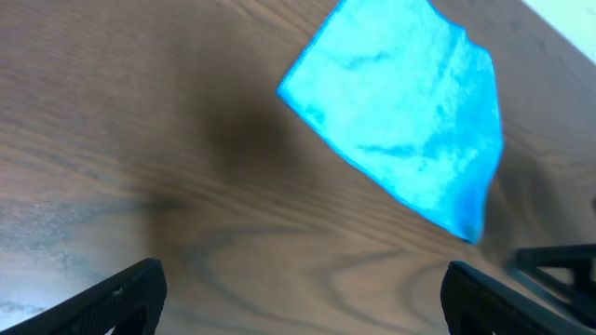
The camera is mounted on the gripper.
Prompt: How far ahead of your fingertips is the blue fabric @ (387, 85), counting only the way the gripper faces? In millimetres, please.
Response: Close to 285 millimetres.

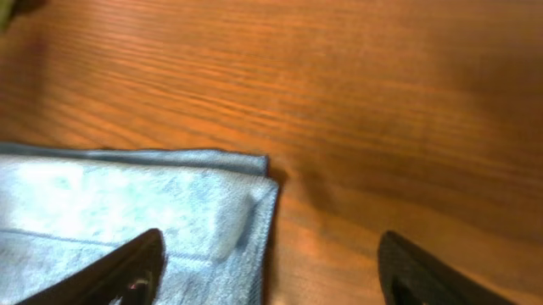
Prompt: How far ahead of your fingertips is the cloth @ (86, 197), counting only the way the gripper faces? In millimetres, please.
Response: Close to 86 millimetres.

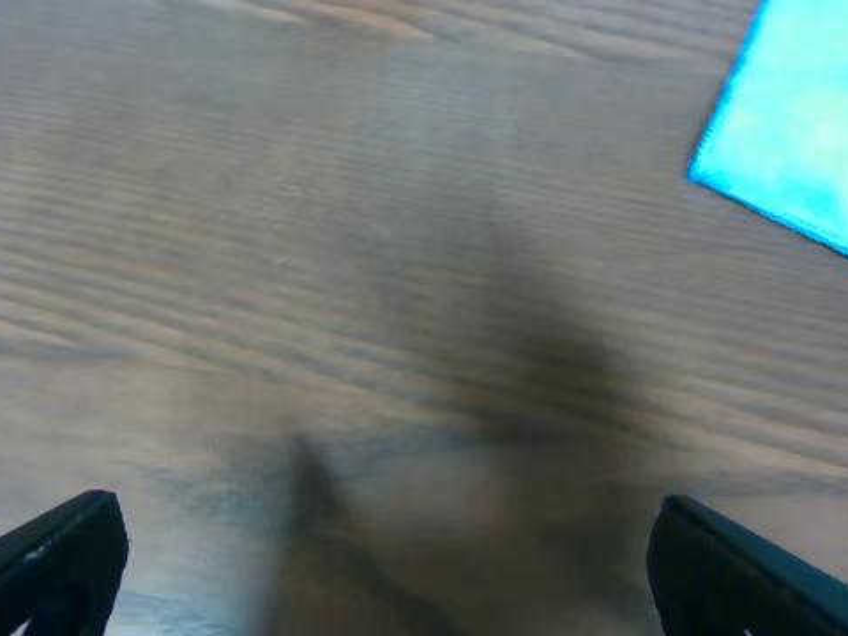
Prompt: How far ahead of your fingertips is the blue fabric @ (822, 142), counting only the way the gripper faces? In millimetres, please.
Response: Close to 178 millimetres.

